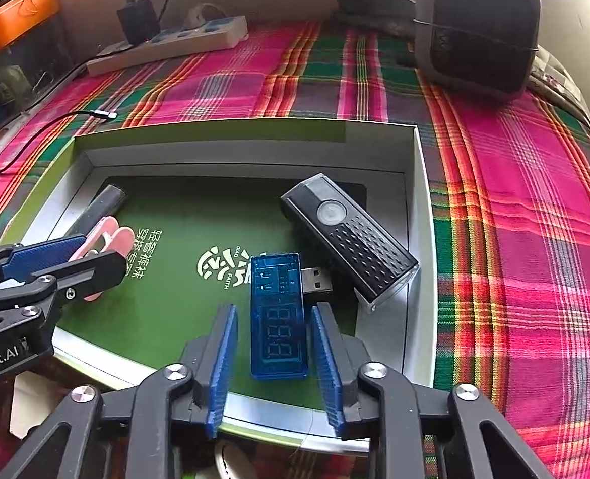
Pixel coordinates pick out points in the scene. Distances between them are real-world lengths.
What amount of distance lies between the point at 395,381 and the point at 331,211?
8.1 cm

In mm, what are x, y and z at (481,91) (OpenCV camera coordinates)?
(175, -133, 224)

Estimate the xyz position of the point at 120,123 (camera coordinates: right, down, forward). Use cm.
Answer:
(-16.7, -11.3, 25.0)

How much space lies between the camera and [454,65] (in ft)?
0.710

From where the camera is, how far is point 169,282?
0.148 m

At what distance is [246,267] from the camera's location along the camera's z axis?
0.150 m

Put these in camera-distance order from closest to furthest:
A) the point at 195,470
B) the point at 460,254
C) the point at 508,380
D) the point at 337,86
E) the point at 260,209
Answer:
the point at 195,470, the point at 508,380, the point at 460,254, the point at 260,209, the point at 337,86

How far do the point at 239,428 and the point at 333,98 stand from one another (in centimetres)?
23.4

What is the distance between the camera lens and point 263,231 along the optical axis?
0.528ft

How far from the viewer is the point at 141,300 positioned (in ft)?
0.470

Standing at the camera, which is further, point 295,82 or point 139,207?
point 295,82

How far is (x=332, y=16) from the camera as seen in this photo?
1.188ft

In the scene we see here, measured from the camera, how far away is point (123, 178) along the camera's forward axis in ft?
0.654

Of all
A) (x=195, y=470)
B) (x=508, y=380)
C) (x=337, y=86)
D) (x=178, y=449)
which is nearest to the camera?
(x=178, y=449)

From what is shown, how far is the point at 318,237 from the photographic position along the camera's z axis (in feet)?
0.431

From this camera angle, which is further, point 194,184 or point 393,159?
point 194,184

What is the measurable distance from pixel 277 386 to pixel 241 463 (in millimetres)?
37

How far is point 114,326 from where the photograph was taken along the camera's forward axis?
0.445 feet

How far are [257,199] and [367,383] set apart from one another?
0.123 meters

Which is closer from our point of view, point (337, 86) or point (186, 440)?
point (186, 440)

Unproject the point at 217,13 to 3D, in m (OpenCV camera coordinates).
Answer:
(-0.109, -0.342, 0.368)

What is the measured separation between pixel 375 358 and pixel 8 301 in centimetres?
14.8

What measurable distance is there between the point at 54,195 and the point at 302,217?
0.609 ft
